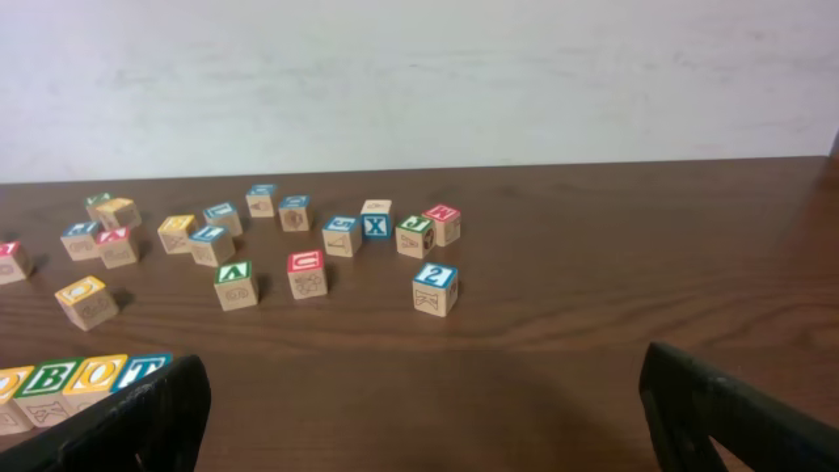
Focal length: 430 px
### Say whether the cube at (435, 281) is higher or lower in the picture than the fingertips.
In the picture, the cube at (435, 281) appears higher than the fingertips.

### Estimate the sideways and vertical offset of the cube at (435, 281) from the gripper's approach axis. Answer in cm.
The sideways and vertical offset from the gripper's axis to the cube at (435, 281) is 1.5 cm to the right and 10.6 cm down.

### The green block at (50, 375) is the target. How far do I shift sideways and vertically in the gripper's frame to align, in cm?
Go 24.1 cm to the left and 12.9 cm down.

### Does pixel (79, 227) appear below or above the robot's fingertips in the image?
In the image, pixel (79, 227) is above the robot's fingertips.

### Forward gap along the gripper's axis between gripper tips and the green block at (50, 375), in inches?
5.5 in more.

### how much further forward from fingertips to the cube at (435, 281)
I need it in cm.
22.5 cm ahead.

